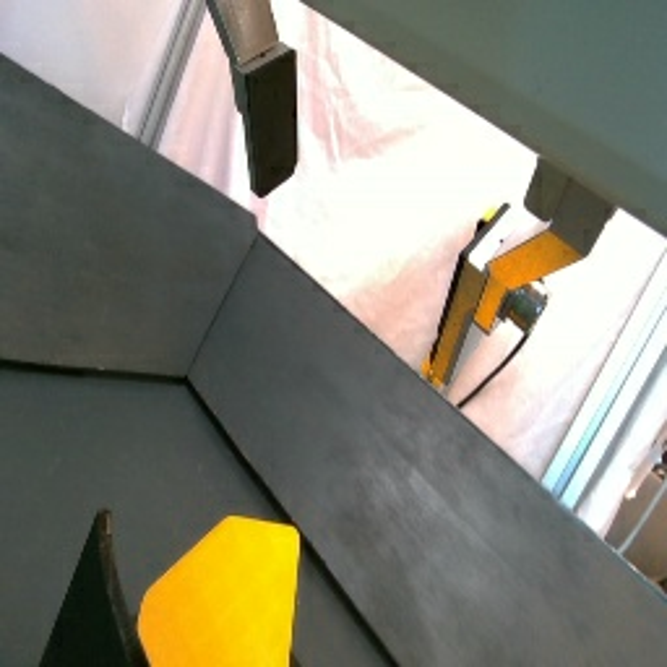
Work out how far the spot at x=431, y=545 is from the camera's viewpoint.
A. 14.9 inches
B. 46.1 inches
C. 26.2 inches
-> A.
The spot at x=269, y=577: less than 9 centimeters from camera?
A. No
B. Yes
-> A.
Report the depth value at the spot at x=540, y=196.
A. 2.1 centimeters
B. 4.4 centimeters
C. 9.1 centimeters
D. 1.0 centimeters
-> C.
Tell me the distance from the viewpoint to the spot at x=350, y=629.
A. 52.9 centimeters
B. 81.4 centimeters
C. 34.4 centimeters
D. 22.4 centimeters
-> C.
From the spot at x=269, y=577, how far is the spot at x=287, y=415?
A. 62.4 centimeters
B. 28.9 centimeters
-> B.
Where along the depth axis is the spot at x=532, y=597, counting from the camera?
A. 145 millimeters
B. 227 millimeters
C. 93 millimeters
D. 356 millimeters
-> D.
